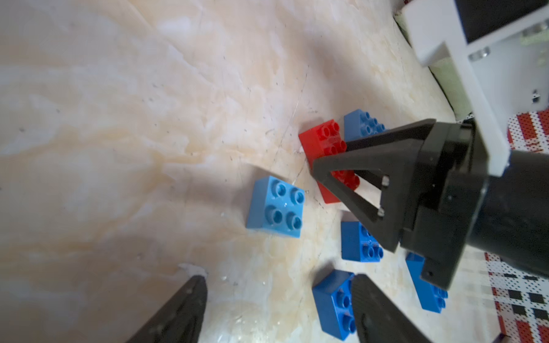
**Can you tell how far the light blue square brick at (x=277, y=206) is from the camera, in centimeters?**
about 13.2 centimeters

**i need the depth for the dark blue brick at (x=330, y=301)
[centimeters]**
about 14.8 centimeters

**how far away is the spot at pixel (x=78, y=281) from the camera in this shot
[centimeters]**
about 8.7 centimeters

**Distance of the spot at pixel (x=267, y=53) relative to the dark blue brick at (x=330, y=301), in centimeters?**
about 19.1 centimeters

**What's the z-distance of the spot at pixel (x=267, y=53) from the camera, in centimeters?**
about 18.0 centimeters

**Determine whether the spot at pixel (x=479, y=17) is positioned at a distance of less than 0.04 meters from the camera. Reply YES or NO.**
NO

